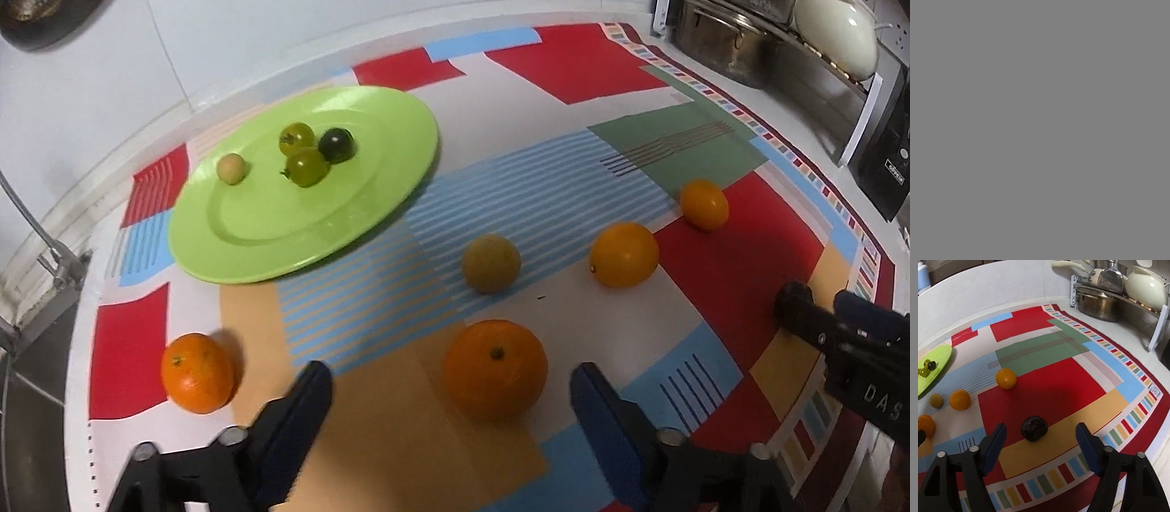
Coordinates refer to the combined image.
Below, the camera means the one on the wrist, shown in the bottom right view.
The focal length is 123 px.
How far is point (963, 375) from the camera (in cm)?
21.6
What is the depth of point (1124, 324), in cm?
37.2
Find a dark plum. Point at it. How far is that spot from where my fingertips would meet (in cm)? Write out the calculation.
Where the fingertips would meet: pixel (1042, 424), depth ≈ 12.9 cm
Dark plum: pixel (1033, 428), depth ≈ 12.6 cm
Forward = object depth − fingertip depth = 12.6 − 12.9 = -0.3 cm
Right of the fingertips ≈ -0.9 cm
Down from the fingertips ≈ 0.4 cm
Straight-line distance = √(forward² + right² + down²) = √((-0.3)² + (-0.9)² + 0.4²) = 1.0 cm
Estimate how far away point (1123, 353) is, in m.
0.240
